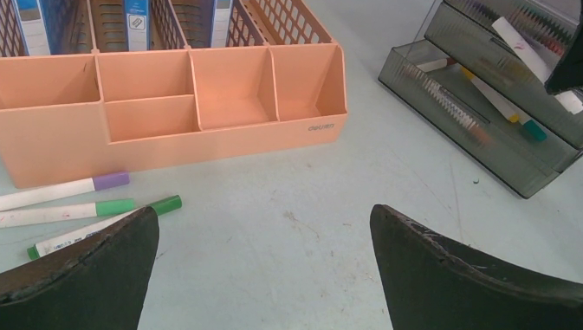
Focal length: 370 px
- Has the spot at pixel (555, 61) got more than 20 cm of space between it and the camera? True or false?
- true
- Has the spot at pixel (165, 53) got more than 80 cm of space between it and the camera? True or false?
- false
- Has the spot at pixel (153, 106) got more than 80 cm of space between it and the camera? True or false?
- false
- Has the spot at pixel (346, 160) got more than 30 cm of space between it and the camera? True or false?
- true
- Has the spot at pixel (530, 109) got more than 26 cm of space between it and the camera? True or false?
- true
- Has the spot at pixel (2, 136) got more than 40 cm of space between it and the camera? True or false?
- false
